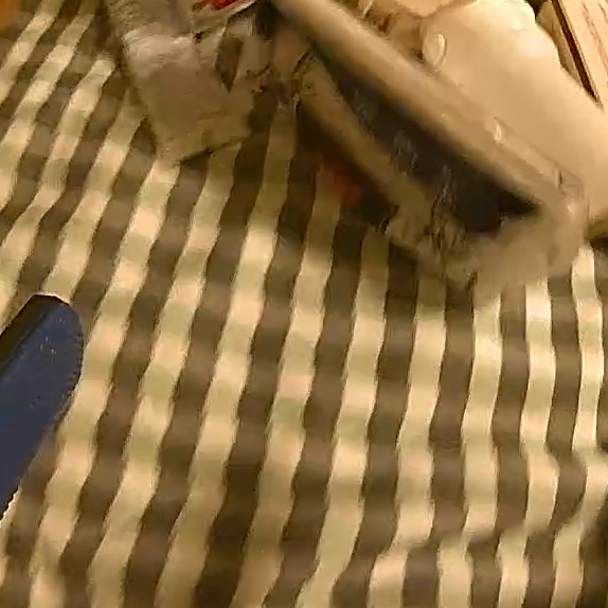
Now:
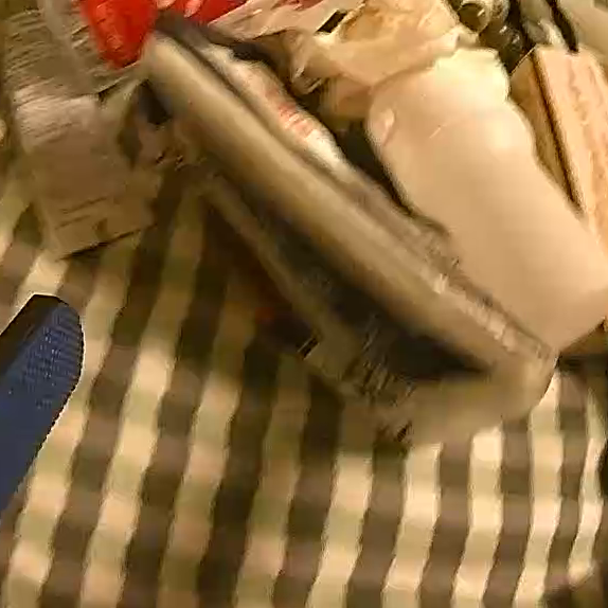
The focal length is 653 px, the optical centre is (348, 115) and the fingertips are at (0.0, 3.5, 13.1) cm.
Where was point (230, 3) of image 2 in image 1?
out of view
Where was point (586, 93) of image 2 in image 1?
[599, 25]
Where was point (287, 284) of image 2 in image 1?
[367, 170]
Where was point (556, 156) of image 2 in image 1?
[578, 70]
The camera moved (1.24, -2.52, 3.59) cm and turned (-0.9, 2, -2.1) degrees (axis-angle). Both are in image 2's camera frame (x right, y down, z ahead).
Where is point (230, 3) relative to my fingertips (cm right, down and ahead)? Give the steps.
Match in image 1: out of view, so can't triangulate
Depth by eye ~ 17.7 cm
Right of the camera = (x - centre x) * depth / focal length = (230 - 348) * 17.7 / 653 = -3.2 cm
Down from the camera = (y - centre y) * depth / focal length = (3 - 115) * 17.7 / 653 = -3.0 cm
Offset = (right, down, depth) - fingertips = (-3.2, -3.0, 17.7) - (0.0, 3.5, 13.1) = (-3.2, -6.5, 4.6) cm
Between the fingers? no
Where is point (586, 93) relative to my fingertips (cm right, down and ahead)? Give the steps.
Match in image 1: (599, 25)
Lens distortion: noticeable, but triangulation still works here
Without the rotation = (599, 25) rotated by (0.9, -2, 2.1) degrees = (577, 24)
Disparity in y = 24 - 93 = -69 px
Pixels from centre = 24 - 115 = -91 px
Depth = (focal length * move down - pixels from centre * move ahead) / disparity = (653 * (-2.52) - (-91) * 3.59) / (-69) = (-1645.56 - (-326.69)) / (-69) = -1318.87 / (-69) = 19.1 cm
Right of the camera ~ 7.3 cm
Down from the camera ~ -0.7 cm
Offset = (right, down, depth) - fingertips = (7.3, -0.7, 19.1) - (0.0, 3.5, 13.1) = (7.3, -4.2, 6.0) cm
Between the fingers? no
